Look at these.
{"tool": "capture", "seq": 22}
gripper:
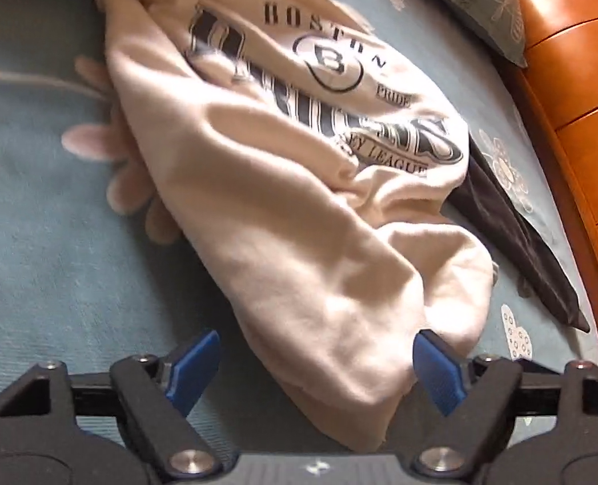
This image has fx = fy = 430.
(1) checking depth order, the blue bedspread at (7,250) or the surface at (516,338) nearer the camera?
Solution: The blue bedspread at (7,250)
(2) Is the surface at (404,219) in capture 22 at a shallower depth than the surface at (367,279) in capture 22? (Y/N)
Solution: N
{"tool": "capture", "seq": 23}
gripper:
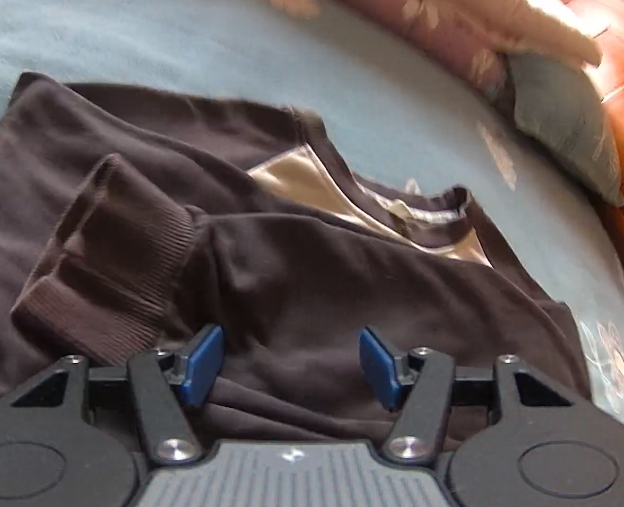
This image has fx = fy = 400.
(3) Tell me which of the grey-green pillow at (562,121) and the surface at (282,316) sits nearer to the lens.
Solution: The surface at (282,316)
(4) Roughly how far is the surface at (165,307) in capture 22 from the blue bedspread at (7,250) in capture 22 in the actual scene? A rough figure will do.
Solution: 71 millimetres
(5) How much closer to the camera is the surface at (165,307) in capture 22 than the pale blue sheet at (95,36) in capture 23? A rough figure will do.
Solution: 41 millimetres
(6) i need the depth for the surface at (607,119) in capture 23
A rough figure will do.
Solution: 710 millimetres
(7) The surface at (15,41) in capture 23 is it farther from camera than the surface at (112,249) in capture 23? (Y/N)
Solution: Y
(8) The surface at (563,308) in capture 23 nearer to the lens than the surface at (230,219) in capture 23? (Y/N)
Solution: N
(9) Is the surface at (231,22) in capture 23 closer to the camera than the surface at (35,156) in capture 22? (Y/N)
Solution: N
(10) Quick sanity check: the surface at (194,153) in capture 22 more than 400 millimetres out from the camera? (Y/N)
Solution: N
